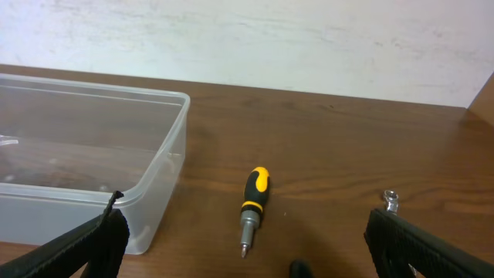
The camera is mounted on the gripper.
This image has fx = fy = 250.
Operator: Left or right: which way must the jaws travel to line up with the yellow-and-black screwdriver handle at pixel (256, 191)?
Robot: I'd say right.
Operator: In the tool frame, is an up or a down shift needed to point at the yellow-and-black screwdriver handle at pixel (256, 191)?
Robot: You'd move down.
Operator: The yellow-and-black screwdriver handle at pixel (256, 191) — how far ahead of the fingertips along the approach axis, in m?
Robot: Close to 0.172 m.
